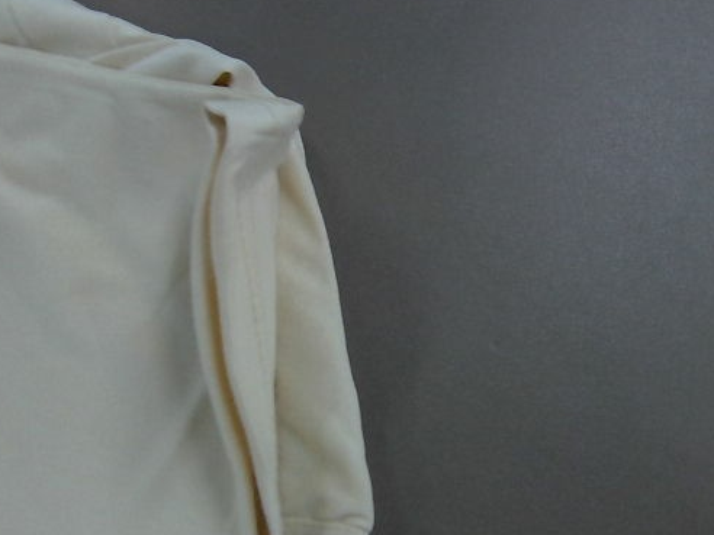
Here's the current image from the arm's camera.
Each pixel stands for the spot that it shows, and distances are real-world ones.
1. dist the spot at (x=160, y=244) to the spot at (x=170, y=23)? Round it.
The distance is about 8 centimetres.
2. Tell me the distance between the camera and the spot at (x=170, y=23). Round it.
Somewhere near 24 centimetres.
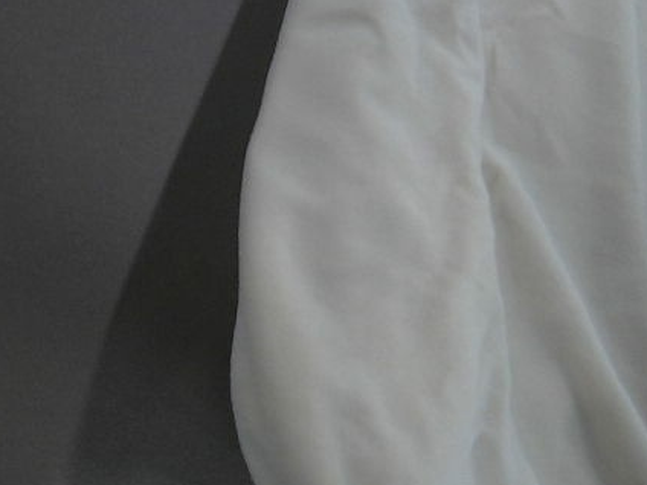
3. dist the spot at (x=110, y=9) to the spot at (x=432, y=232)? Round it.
The distance is about 10 centimetres.
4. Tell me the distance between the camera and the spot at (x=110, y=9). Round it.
Somewhere near 17 centimetres.
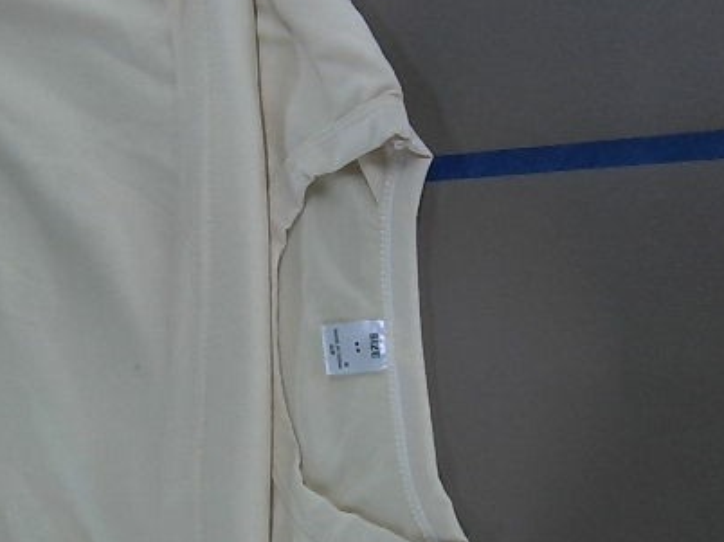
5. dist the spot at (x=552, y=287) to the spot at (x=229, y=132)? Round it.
The distance is about 15 centimetres.
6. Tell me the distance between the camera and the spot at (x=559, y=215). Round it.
Somewhere near 30 centimetres.
